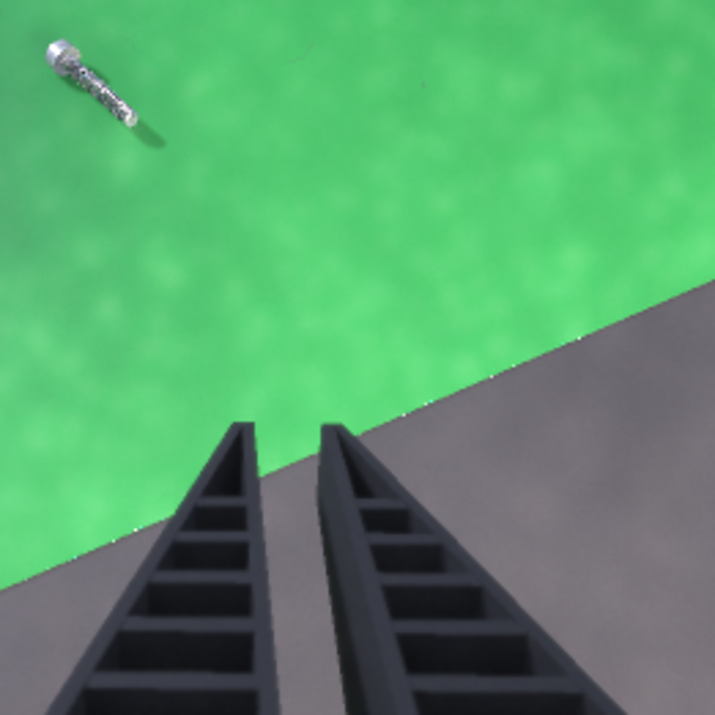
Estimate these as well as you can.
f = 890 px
### Which is nearer in depth, the surface at (332, 669) or the surface at (395, 187)?
[1] the surface at (395, 187) [2] the surface at (332, 669)
[2]

### The surface at (604, 78) and the bolt @ (89, 80): distance?
[1] 15.4 centimetres [2] 9.7 centimetres
[1]

### How much distance separates the camera from the surface at (598, 28)?
[1] 28.7 centimetres [2] 42.2 centimetres
[1]

### Please tell me the depth of the bolt @ (89, 80) as seen from the camera.
[1] 53.2 centimetres [2] 24.2 centimetres
[2]

